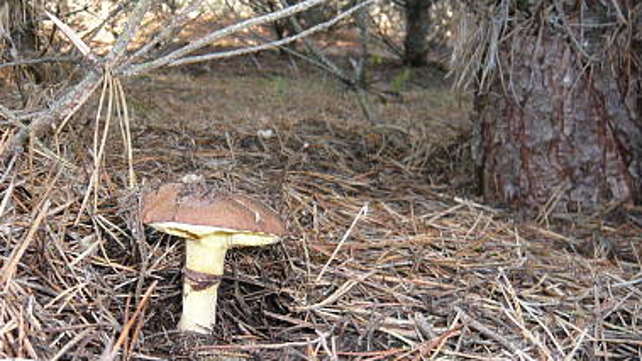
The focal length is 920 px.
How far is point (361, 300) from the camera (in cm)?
62.3
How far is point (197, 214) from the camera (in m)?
0.53
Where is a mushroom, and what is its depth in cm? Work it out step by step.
Pixel: (207, 238)
Edges: (204, 180), (204, 333)
Size in the image = 333 - 180 = 153 px
Real size ≈ 9.1 cm
Distance from the camera = focal length · real size / size in the image = 920 · 9.1 / 153 = 54.7 cm
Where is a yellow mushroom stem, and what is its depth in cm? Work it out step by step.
Pixel: (202, 280)
Edges: (193, 331), (210, 234)
Size in the image = √((210 - 193)² + (331 - 234)²) = 98 px
Real size ≈ 6.1 cm
Distance from the camera = focal length · real size / size in the image = 920 · 6.1 / 98 = 57.3 cm
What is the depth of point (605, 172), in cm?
84.2
